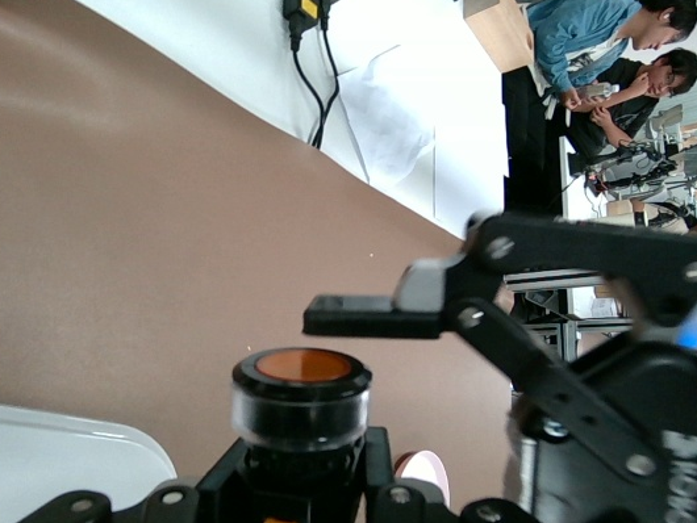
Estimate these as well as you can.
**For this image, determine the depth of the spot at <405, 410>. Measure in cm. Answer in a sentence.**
The spot at <405, 410> appears at a camera distance of 82.8 cm.

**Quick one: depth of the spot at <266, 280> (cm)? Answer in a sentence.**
The z-distance from the camera to the spot at <266, 280> is 61.3 cm.

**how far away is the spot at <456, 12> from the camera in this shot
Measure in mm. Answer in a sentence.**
From the lens, the spot at <456, 12> is about 1236 mm away.

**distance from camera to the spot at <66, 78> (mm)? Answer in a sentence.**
Along the camera's viewing axis, the spot at <66, 78> is 443 mm out.

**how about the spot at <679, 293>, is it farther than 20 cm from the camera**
No.

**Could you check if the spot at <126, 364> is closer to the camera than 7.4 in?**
No.

